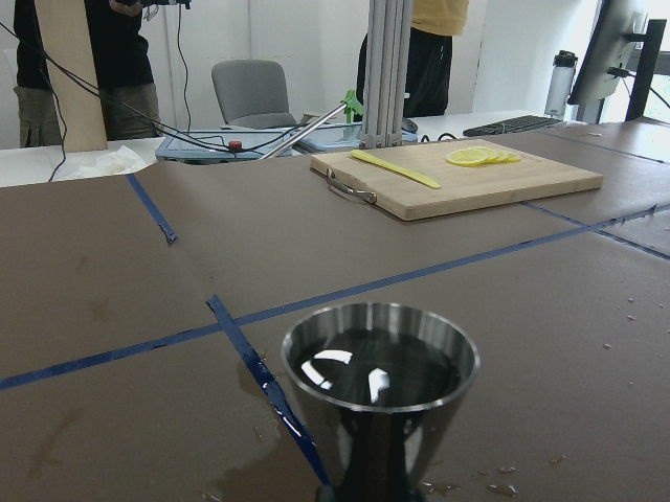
What distance is there between the spot at pixel (244, 428) and the spot at pixel (180, 214)? Answer in meters. Roughly is fine.
0.32 m
Roughly how far is the spot at pixel (151, 173) from the spot at pixel (259, 99) in the actual scene? Answer in meters. Roughly is fine.
1.78 m
Find out if the spot at pixel (151, 173) is farther than 2 m from the camera
Answer yes or no.
no
How far does the camera sit from the spot at pixel (507, 213)? Answer in meters. Roughly is fine.
0.56 m
How long would a straight line from the spot at pixel (394, 107) to the spot at pixel (507, 213) be? Answer in meters. Roughly is fine.
0.31 m
Can you tell how far the spot at pixel (394, 107) is from the camera? Answer in meters. Roughly is fine.
0.78 m
